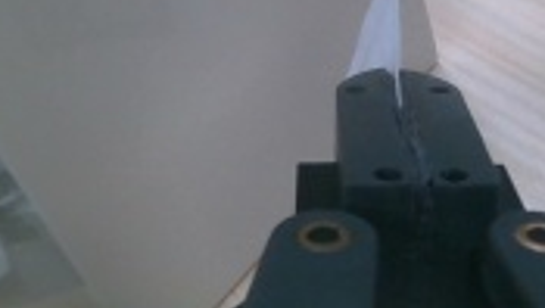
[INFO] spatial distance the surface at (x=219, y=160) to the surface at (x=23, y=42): 2.4 inches.
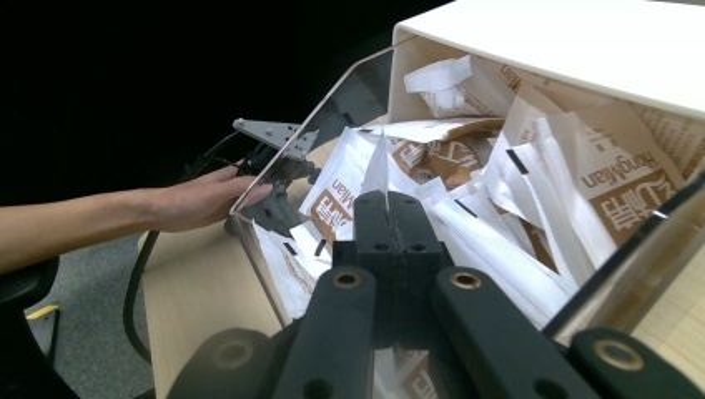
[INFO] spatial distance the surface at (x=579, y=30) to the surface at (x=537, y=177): 2.3 inches.
